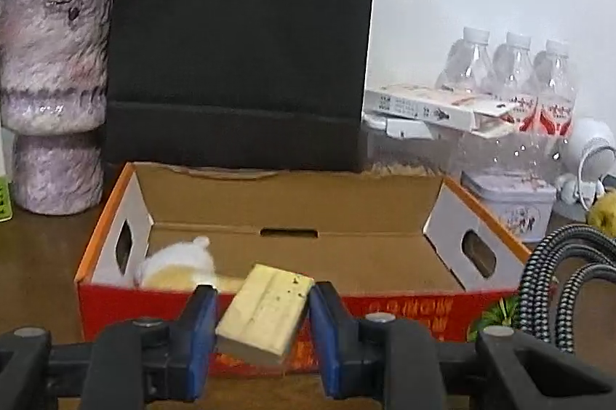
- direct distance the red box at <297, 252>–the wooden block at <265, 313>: 15 inches
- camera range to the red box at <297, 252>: 21 inches
